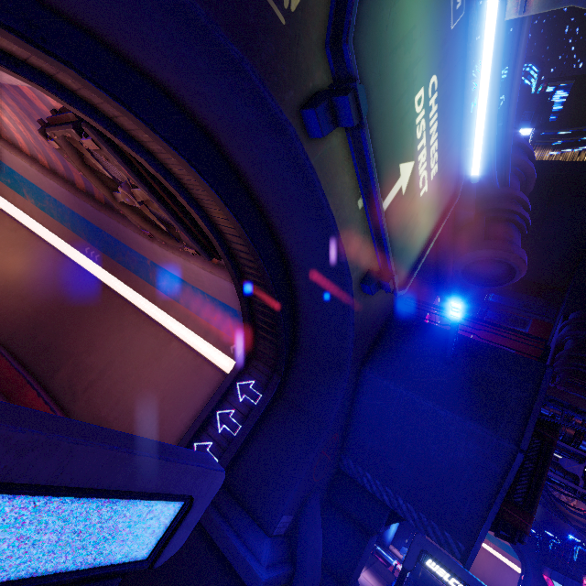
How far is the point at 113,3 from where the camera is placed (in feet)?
12.3

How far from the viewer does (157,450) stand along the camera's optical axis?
226cm

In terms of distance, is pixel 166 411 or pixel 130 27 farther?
pixel 166 411

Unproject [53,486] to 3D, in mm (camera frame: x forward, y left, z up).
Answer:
(1686, 1377, -1114)

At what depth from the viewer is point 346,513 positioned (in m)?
11.8

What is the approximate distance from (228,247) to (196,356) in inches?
286

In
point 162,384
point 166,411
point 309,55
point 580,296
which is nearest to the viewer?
point 309,55

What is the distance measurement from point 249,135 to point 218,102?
804mm

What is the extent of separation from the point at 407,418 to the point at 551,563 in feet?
166

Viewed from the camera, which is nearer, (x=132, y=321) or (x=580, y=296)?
(x=132, y=321)

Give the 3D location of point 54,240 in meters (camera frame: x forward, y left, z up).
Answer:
(21.08, 17.16, 3.79)

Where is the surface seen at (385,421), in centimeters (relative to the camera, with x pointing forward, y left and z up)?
(1060, -336, -465)

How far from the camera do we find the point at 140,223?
44.0 ft

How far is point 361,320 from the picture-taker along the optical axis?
9.59 meters

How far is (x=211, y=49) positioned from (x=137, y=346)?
1605 cm

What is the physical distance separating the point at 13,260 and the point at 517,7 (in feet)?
90.8

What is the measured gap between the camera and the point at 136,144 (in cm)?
740

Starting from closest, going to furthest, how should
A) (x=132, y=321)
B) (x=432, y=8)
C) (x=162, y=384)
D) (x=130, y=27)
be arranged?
(x=130, y=27) → (x=432, y=8) → (x=162, y=384) → (x=132, y=321)

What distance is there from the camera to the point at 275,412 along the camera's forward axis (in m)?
11.6

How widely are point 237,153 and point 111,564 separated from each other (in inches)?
266

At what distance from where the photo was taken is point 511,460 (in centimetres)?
819

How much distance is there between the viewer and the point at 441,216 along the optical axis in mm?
10656

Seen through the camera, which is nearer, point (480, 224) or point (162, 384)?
point (480, 224)
